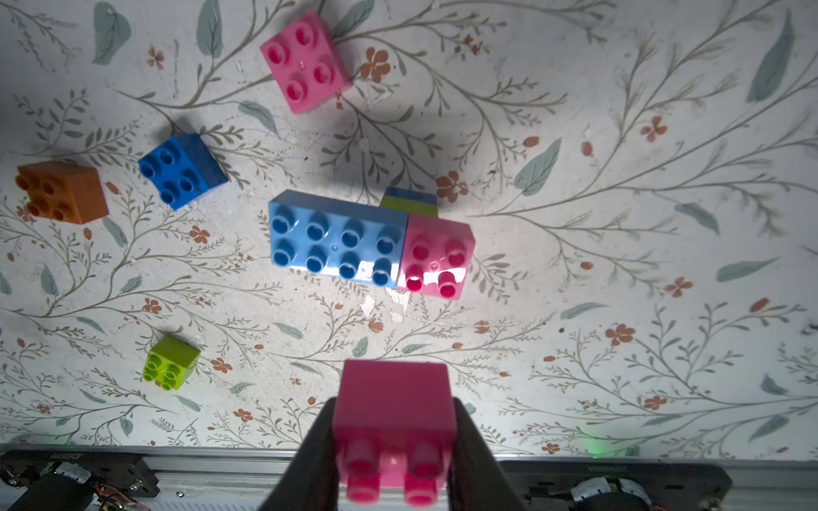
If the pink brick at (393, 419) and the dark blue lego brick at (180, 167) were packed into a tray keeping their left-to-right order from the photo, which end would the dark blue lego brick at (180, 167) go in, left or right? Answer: left
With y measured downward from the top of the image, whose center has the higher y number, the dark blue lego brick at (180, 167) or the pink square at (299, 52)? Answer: the dark blue lego brick
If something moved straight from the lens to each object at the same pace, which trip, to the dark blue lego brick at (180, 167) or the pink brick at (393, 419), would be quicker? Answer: the pink brick
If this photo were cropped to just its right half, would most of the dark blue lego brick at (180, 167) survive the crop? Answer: no
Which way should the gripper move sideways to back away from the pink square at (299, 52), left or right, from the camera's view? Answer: right
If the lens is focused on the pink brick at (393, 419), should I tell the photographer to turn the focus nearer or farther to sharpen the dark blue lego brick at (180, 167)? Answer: farther
